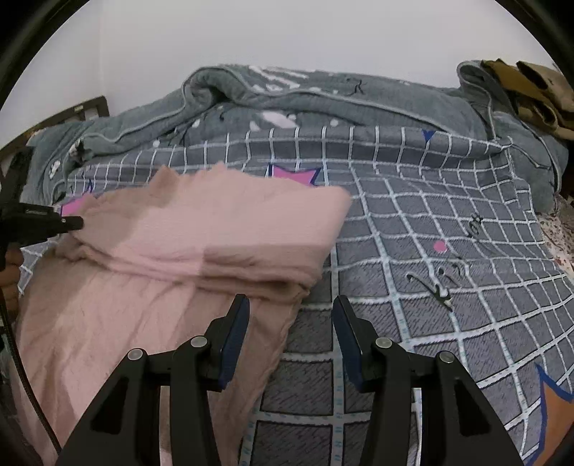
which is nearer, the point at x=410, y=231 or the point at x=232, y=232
The point at x=232, y=232
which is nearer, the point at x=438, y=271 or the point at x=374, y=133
The point at x=438, y=271
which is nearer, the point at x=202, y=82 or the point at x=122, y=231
The point at x=122, y=231
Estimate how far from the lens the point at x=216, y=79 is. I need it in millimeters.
Roughly 332 mm
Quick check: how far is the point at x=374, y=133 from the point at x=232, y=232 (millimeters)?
Roughly 268 mm
